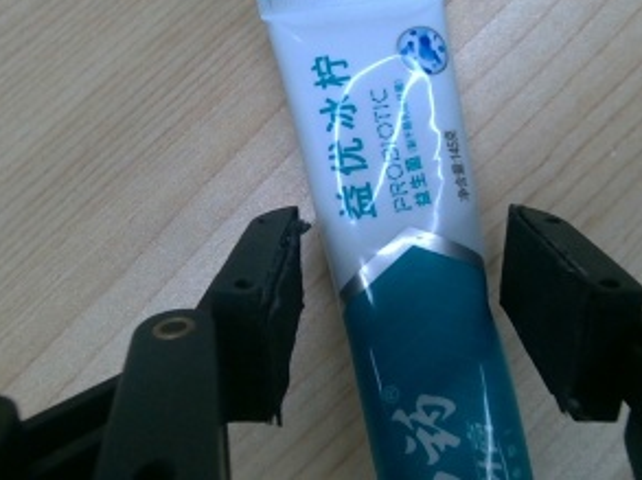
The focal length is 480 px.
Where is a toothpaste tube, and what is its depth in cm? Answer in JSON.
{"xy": [358, 33], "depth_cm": 11.0}
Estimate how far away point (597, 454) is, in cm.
11.3
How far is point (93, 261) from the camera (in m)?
0.124
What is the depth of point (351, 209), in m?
0.103
